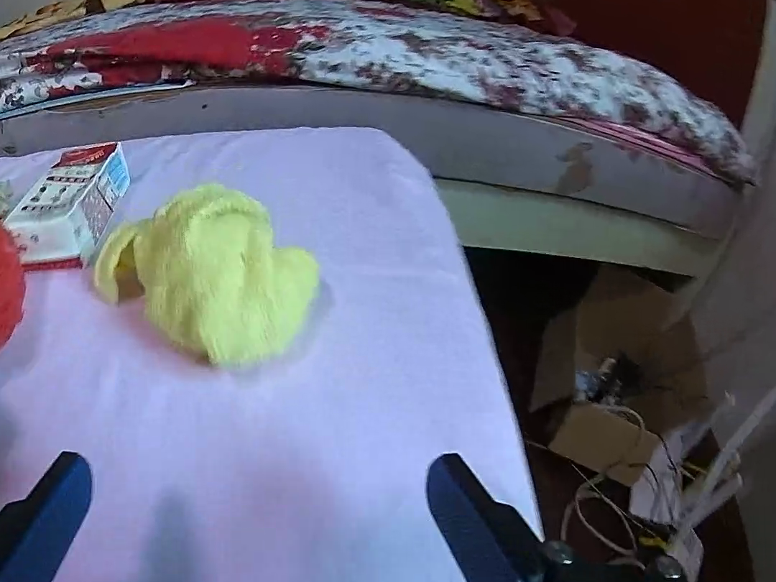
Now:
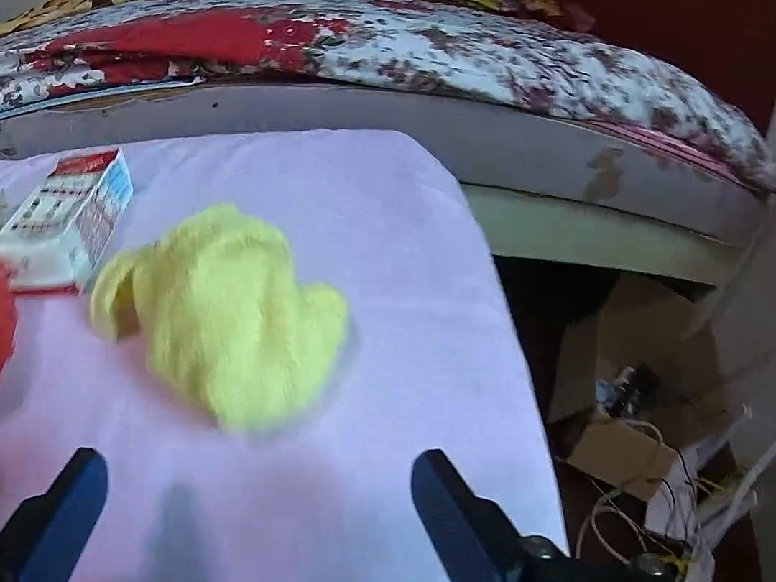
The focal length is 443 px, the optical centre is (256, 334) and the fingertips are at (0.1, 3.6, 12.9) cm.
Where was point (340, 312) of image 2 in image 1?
[312, 270]
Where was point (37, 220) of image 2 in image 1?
[45, 203]
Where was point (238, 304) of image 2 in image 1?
[225, 256]
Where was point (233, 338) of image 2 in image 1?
[220, 283]
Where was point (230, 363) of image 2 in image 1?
[218, 302]
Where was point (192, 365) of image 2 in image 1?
[186, 309]
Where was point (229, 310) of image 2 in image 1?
[217, 262]
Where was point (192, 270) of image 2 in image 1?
[186, 232]
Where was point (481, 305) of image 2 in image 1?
[445, 271]
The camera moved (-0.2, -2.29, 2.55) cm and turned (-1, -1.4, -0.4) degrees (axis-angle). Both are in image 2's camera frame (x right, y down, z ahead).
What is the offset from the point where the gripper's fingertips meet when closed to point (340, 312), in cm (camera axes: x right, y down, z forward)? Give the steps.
Match in image 1: (312, 270)
Lens distortion: small
Corrected for the turn = (312, 270) rotated by (1, 1.4, 0.4) degrees = (324, 262)
Shift in y = 262 − 312 = -50 px
Pixels from centre = 262 − 334 = -72 px
Depth = (focal length × move down − pixels from centre × move ahead) ÷ shift = (443 × (-2.29) − (-72) × 2.55) ÷ (-50) = (-1014.47 − (-183.6)) ÷ (-50) = -830.87 ÷ (-50) = 16.6 cm
Right of the camera = (x − centre x) × depth ÷ focal length = (340 − 256) × 16.6 ÷ 443 = 3.1 cm
Down from the camera = (y − centre y) × depth ÷ focal length = (312 − 334) × 16.6 ÷ 443 = -0.8 cm
From the fingertips = (right, down, depth) − fingertips = (3.1, -0.8, 16.6) − (0.1, 3.6, 12.9) = (3.0, -4.4, 3.7) cm
Would the fingertips close on that exact spot? no
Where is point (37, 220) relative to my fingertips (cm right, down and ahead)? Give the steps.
Match in image 1: (45, 203)
Lens distortion: too large to triangulate
Depth ≈ 22.1 cm
Right of the camera ≈ -12.3 cm
Down from the camera ≈ -6.4 cm
From the fingertips = (right, down, depth) − fingertips = (-12.3, -6.4, 22.1) − (0.1, 3.6, 12.9) = (-12.4, -10.0, 9.2) cm
Would the fingertips close on that exact spot? no
